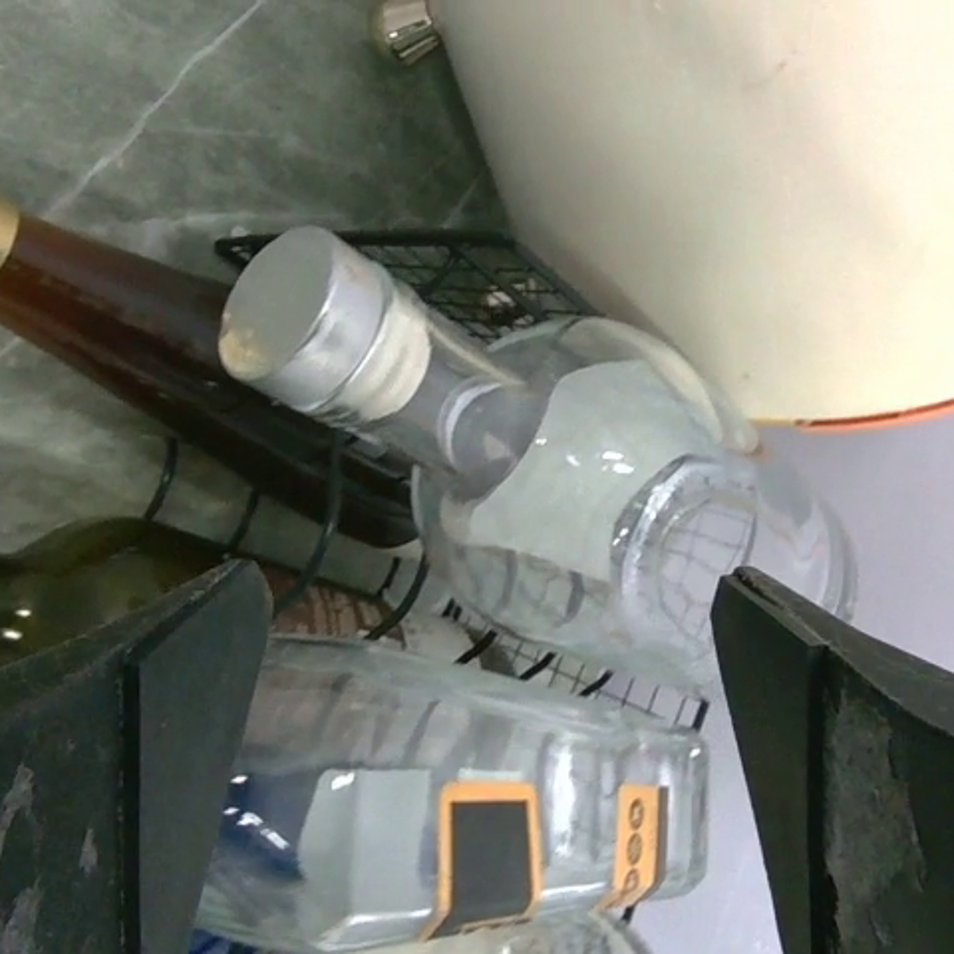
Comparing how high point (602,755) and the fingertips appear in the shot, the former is lower.
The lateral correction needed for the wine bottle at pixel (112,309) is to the left.
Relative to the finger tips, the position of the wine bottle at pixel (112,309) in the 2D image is higher.
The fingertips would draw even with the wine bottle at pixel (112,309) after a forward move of 0.108m.
